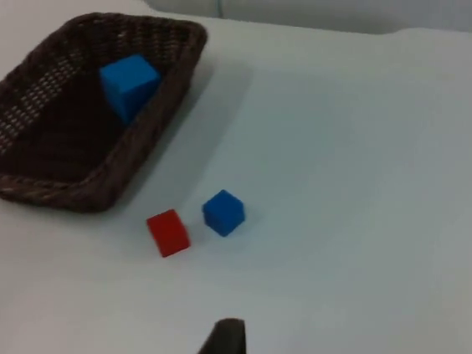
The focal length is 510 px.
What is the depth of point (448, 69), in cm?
65.1
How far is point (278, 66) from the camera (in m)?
0.673
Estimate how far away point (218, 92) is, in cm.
64.3
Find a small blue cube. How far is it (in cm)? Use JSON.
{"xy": [222, 212], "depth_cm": 47.6}
